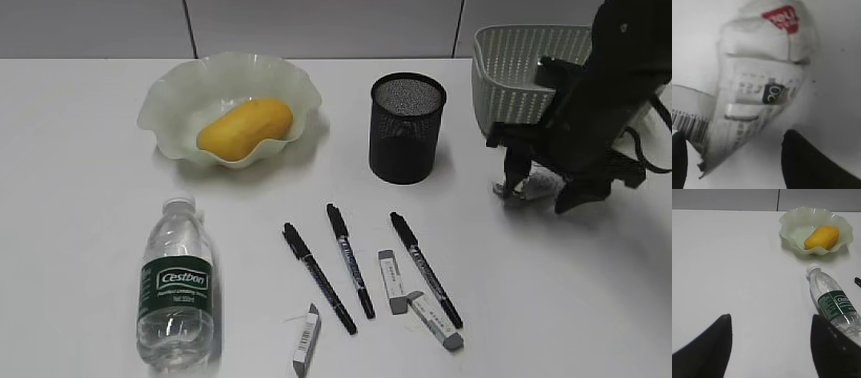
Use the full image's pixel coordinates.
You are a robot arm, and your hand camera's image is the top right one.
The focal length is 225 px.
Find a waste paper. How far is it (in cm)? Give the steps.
Pixel: (750, 82)
Edges: (718, 58), (776, 115)
Span in pixels = sqrt((776 - 718)**2 + (115 - 58)**2) = 81 px
Real span ~ 4.3 cm
Distance = focal length * real span / span in pixels = 225 * 4.3 / 81 = 11.9 cm
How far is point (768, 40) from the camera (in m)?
0.113
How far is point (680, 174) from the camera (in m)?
0.106
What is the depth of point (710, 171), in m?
0.135
